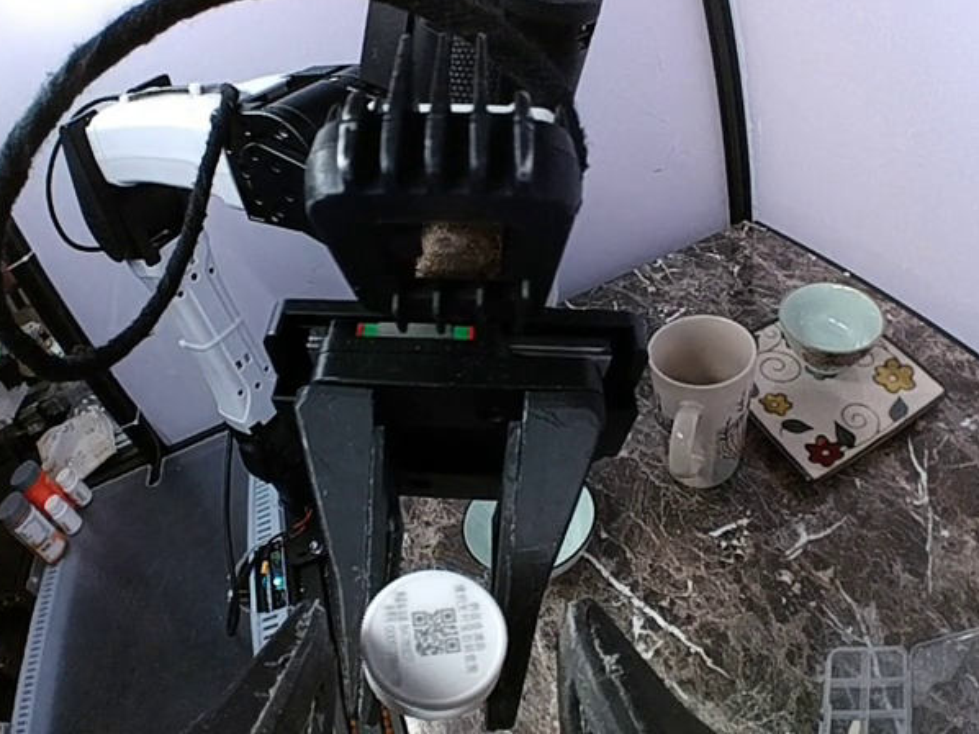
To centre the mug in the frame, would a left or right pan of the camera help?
right
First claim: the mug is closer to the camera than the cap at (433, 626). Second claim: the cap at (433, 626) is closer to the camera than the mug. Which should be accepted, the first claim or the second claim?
the second claim
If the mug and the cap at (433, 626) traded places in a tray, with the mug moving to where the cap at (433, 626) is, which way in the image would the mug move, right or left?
left
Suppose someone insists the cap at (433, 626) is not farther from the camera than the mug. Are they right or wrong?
right
